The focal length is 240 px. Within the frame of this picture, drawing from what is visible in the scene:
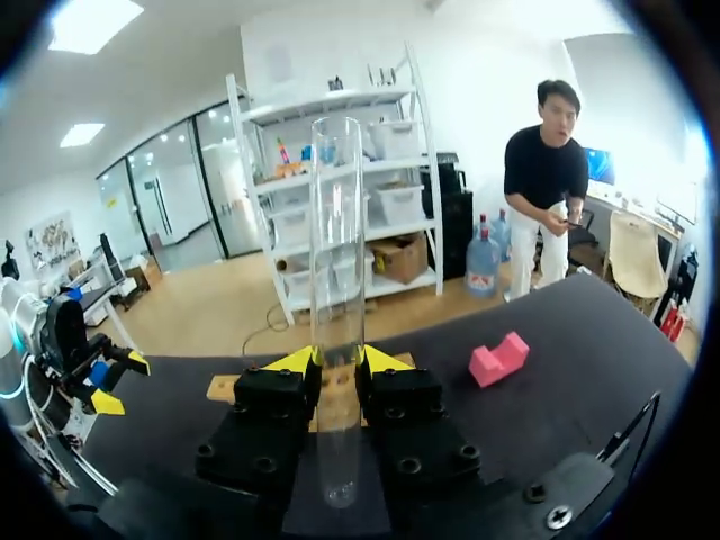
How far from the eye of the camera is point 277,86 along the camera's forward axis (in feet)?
4.721

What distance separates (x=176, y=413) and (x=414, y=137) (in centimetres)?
155.3

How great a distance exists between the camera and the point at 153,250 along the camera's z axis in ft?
10.671

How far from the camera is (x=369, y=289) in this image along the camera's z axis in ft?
5.396

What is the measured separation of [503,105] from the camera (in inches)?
57.43

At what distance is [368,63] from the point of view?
4.575 ft

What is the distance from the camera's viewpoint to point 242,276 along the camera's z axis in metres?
2.667

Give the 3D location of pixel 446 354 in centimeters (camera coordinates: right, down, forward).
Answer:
(15.5, 14.4, 32.4)

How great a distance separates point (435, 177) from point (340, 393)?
1495 mm

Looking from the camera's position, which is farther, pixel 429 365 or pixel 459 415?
pixel 429 365

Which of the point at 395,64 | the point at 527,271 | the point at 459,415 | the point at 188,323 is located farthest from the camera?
the point at 188,323

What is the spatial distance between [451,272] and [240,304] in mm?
1918

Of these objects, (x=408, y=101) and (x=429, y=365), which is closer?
(x=429, y=365)

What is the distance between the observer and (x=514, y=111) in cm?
146.6

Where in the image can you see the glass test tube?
(339, 225)

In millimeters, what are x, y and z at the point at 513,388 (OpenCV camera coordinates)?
(228, 172, 227)

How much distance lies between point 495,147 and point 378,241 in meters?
1.418

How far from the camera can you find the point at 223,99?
235.4 centimetres
